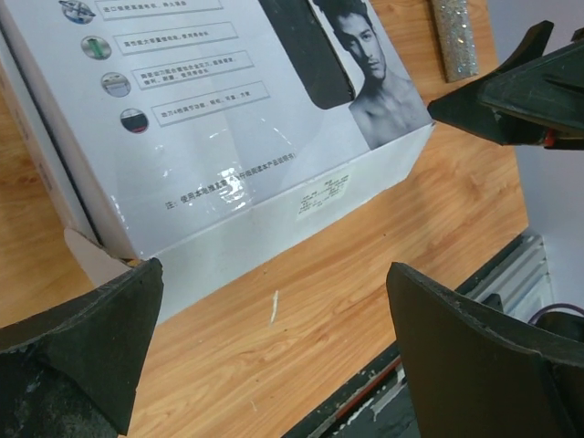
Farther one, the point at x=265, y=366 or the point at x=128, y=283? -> The point at x=265, y=366
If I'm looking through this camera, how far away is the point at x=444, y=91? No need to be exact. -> 55 cm
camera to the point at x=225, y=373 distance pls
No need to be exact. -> 32 cm
